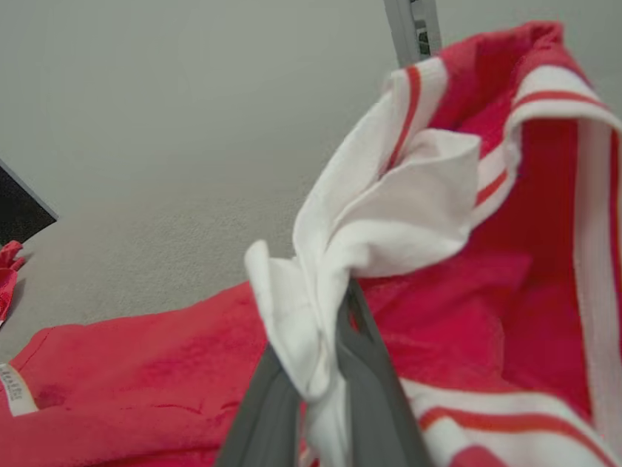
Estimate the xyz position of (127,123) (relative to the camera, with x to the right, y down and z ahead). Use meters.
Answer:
(-0.374, -0.224, 0.763)

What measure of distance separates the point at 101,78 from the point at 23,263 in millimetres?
412

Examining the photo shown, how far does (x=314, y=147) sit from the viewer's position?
0.378 meters

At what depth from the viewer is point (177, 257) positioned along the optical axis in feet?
0.998

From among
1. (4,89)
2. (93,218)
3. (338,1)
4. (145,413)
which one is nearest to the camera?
(145,413)

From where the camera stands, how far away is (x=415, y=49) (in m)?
0.572

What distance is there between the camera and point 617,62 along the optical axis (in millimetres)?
505

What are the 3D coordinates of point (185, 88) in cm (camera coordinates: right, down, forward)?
(-23.0, -26.4, 68.5)

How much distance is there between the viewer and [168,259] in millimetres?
306

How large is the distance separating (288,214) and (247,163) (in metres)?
0.158

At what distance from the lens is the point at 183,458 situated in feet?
0.507

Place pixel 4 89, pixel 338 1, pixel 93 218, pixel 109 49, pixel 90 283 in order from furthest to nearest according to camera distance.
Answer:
pixel 4 89
pixel 109 49
pixel 338 1
pixel 93 218
pixel 90 283

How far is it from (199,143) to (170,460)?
2.237 feet

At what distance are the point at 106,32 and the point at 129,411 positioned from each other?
0.698 metres

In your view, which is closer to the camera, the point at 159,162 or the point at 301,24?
the point at 301,24

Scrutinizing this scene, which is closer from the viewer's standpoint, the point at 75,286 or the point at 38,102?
the point at 75,286

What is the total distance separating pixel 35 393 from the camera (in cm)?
22.1

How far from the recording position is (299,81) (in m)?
0.634

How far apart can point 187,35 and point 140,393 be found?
0.612 meters

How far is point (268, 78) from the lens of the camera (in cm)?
64.1

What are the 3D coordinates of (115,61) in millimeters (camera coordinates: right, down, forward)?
(-356, -311, 683)

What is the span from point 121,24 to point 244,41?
0.218 metres

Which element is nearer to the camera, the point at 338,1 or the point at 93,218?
the point at 93,218
